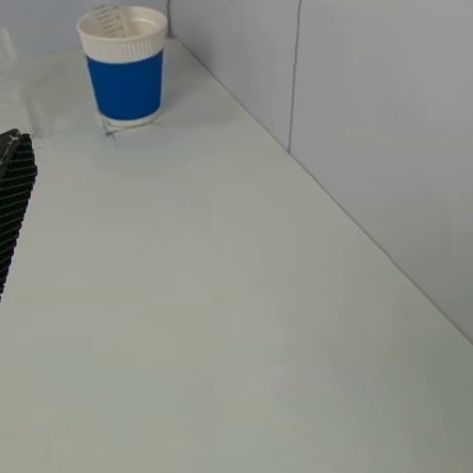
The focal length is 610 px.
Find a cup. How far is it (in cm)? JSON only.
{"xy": [122, 56], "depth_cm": 51.0}
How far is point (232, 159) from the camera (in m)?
0.516
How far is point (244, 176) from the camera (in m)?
0.495
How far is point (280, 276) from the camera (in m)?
0.401
